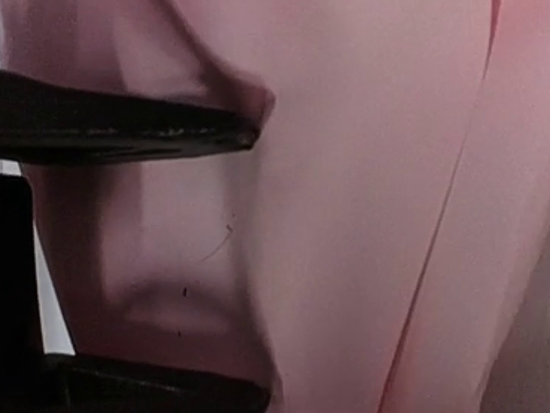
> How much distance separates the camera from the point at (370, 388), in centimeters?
9.2 centimeters
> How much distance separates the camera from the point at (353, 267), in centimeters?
9.3 centimeters
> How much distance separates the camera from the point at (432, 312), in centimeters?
8.4 centimeters
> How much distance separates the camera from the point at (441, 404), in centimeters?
8.4 centimeters
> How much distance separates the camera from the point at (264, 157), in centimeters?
10.6 centimeters
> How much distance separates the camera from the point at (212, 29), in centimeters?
11.3 centimeters
